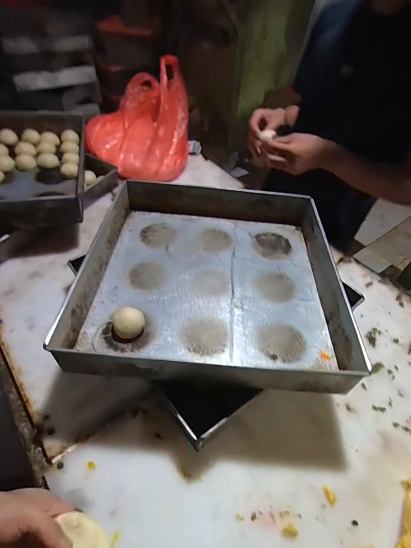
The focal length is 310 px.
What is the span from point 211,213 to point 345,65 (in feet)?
1.640

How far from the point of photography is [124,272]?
56.6 cm

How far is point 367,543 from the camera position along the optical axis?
37.7 centimetres

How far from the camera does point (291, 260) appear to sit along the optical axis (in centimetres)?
62.6

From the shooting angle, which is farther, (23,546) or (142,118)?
(142,118)

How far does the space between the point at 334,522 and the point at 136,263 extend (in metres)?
0.489

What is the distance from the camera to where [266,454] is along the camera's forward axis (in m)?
0.440

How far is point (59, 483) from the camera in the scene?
39.9 cm

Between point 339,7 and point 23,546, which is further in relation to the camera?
point 339,7

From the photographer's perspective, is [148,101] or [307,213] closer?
[307,213]

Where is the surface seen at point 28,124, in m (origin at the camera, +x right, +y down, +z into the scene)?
(-0.510, -0.432, 0.888)

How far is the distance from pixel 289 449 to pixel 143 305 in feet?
1.025

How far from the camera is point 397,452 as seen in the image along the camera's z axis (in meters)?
0.456

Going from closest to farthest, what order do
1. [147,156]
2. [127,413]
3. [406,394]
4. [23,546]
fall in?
[23,546]
[127,413]
[406,394]
[147,156]

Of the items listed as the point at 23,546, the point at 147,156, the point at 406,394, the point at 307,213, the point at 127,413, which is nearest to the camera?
the point at 23,546

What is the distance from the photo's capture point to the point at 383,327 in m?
0.611

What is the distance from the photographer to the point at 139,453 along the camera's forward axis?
430 mm

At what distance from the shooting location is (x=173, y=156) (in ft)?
2.912

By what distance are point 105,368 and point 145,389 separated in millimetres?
105

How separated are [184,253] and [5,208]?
34.7cm

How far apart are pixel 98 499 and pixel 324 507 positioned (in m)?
0.293

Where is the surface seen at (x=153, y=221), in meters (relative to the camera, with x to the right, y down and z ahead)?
(-0.116, -0.117, 0.689)

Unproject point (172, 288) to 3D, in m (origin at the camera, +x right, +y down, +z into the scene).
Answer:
(-0.059, 0.025, 0.550)
